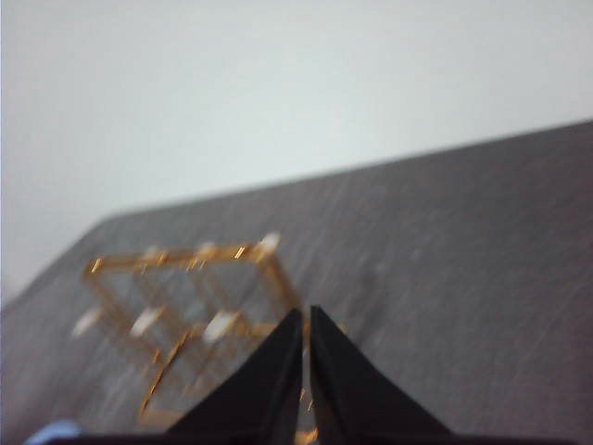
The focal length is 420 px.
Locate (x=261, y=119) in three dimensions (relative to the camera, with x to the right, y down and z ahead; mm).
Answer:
(-80, -194, 793)

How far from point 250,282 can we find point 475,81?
459mm

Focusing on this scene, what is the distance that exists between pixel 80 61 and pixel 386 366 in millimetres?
815

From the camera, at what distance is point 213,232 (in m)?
0.779

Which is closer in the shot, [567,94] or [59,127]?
[567,94]

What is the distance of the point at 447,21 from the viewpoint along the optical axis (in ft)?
2.000

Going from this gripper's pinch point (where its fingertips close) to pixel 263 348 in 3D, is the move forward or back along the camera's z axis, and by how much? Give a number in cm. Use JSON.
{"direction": "back", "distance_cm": 2.7}

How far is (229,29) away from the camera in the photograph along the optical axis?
2.331 ft

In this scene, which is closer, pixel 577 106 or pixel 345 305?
pixel 345 305

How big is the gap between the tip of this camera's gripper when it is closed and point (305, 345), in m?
0.361

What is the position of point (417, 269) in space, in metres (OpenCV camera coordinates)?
(0.137, 0.058, 0.506)

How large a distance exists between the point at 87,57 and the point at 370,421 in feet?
3.081

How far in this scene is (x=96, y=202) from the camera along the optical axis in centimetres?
107.5

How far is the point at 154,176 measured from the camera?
3.162ft

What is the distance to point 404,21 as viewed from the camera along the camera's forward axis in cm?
62.6

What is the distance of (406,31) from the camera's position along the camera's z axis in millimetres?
633

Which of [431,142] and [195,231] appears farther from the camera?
[195,231]

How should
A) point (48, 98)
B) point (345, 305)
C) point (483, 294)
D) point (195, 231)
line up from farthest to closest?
point (48, 98), point (195, 231), point (345, 305), point (483, 294)

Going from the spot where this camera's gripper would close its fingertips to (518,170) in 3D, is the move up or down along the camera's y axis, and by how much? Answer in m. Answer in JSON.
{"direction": "up", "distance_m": 0.102}

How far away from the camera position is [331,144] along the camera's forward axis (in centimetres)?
78.2

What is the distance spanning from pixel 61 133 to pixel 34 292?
366 mm

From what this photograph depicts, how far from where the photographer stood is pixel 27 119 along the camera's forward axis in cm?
96.7

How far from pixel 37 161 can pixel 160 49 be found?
1.700 feet

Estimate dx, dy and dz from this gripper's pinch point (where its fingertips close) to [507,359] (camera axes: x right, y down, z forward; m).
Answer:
(0.180, 0.093, 0.250)

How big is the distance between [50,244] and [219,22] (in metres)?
0.831

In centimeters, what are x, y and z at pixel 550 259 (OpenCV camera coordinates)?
(26.3, 4.0, 44.7)

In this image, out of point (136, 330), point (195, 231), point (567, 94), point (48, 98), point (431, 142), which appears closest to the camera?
point (136, 330)
